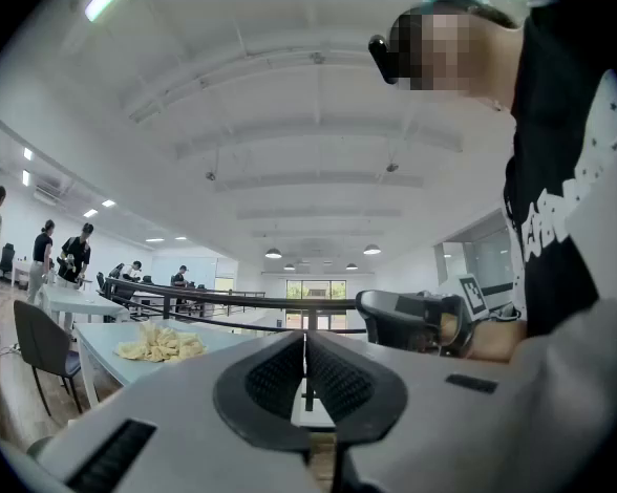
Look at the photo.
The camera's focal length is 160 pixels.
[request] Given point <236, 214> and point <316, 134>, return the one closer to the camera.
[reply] point <316, 134>
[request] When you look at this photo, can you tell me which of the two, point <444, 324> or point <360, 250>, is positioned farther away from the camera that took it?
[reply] point <360, 250>
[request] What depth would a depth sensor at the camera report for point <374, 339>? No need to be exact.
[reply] 0.2 m
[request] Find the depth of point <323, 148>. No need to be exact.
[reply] 3.1 m
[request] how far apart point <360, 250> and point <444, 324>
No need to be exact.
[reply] 7.5 m
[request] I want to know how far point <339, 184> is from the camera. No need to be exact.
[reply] 4.1 m
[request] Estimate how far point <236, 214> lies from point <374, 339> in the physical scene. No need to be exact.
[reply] 6.1 m
